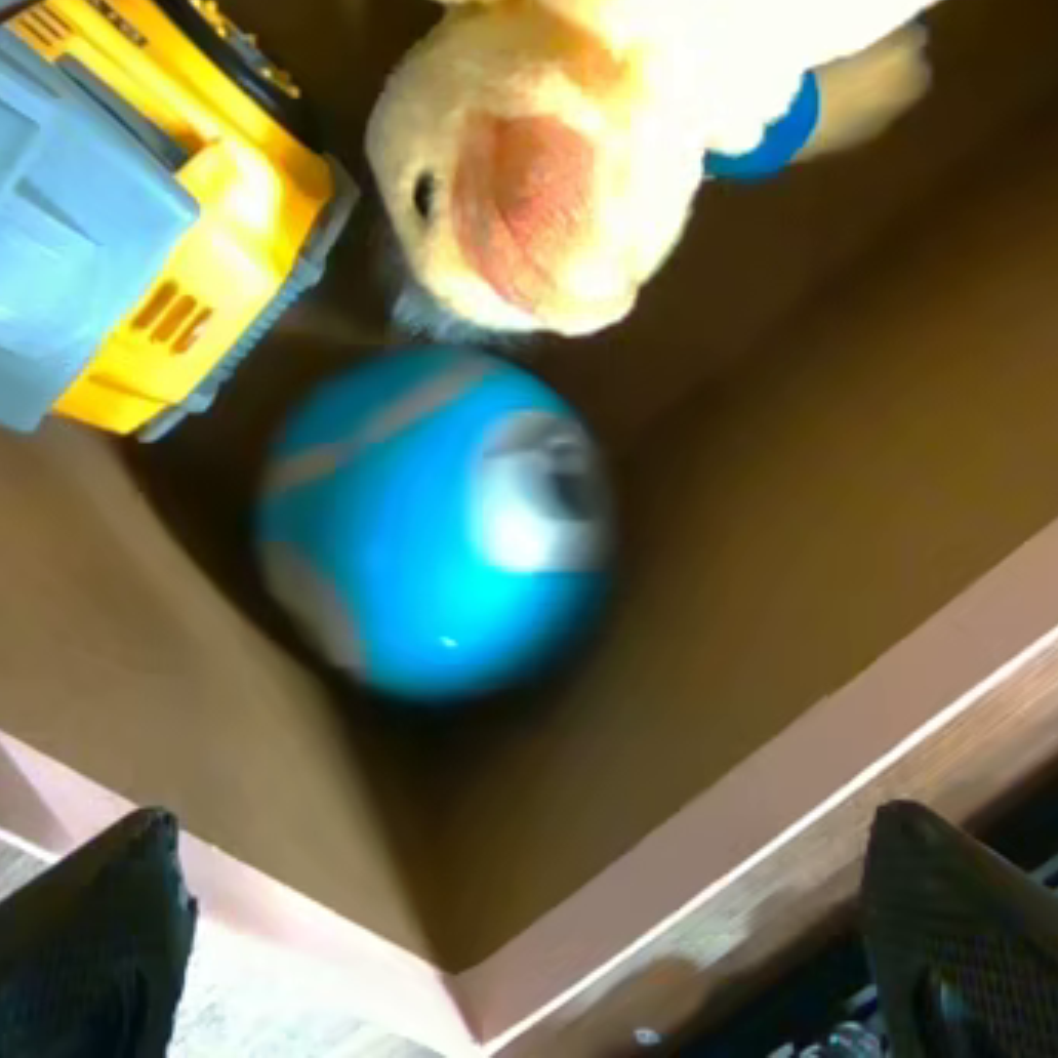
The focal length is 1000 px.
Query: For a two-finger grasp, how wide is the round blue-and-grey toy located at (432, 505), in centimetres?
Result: 6.0 cm
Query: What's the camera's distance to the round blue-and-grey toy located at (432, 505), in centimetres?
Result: 15.7 cm
